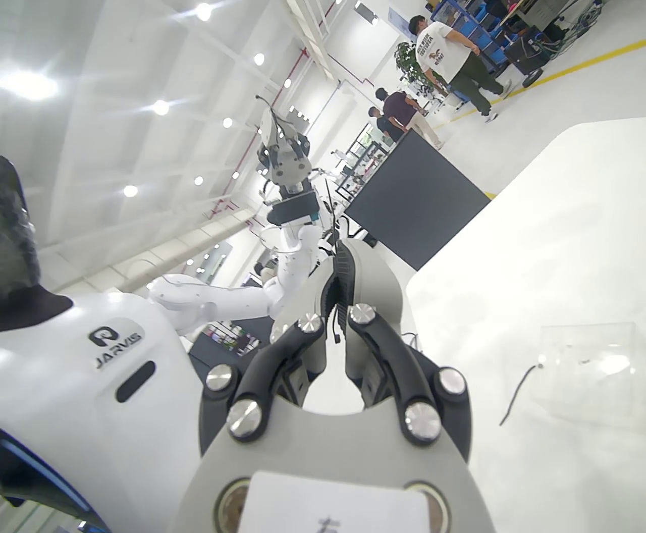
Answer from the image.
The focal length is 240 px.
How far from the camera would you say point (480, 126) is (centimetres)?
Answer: Looks like 339.5 centimetres.
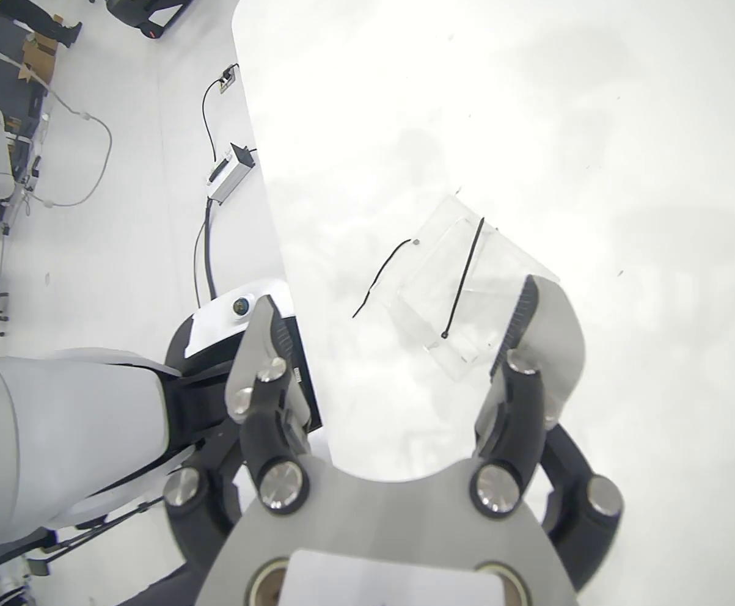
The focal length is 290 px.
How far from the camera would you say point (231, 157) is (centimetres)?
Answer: Looks like 132.2 centimetres.
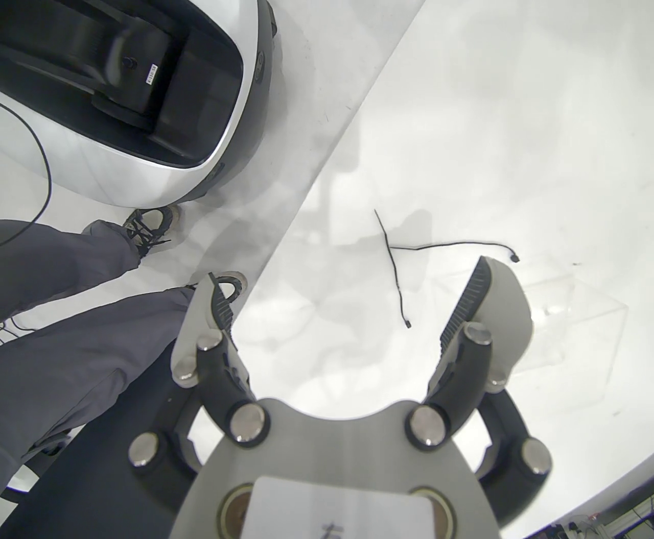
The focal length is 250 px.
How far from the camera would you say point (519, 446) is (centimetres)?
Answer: Looks like 6.3 centimetres.
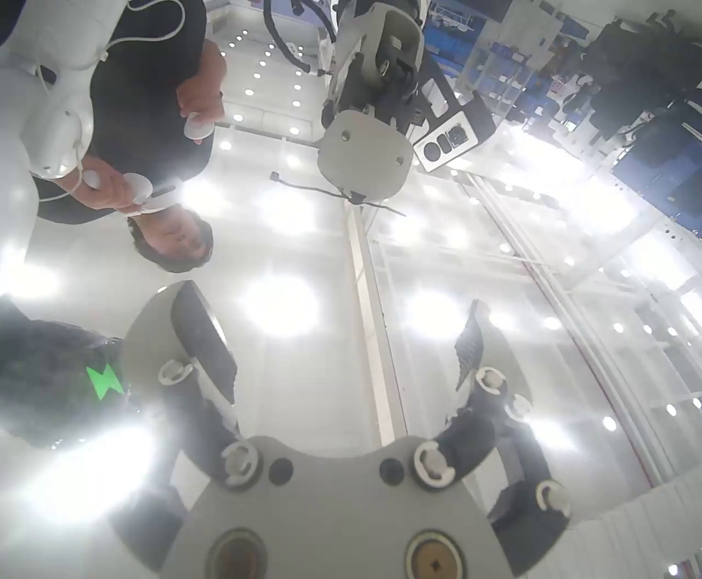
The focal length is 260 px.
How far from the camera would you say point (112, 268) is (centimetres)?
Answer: Looks like 274.8 centimetres.
